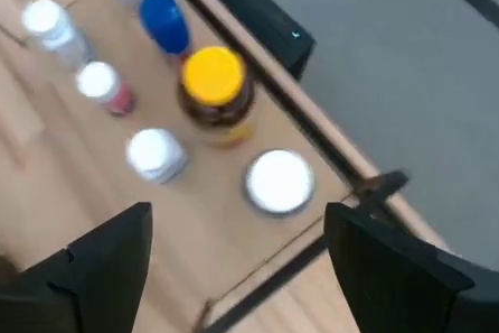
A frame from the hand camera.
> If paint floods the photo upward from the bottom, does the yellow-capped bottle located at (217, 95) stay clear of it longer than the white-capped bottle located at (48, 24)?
no
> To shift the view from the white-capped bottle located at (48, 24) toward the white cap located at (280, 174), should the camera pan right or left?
right
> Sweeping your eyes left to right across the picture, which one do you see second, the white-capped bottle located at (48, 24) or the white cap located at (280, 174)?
the white cap
